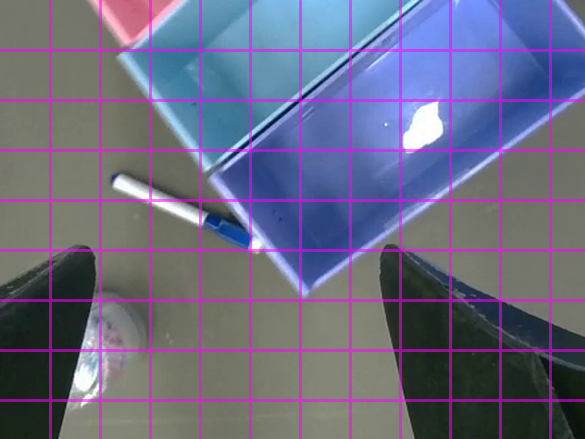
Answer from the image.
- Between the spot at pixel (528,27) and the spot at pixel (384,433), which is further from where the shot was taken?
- the spot at pixel (384,433)
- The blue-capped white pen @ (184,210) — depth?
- 33.0 cm
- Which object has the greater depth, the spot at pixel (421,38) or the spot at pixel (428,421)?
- the spot at pixel (421,38)
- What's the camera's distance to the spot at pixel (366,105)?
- 30.4 cm
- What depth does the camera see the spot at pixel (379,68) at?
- 29.8 cm
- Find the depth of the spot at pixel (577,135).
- 29.3 cm
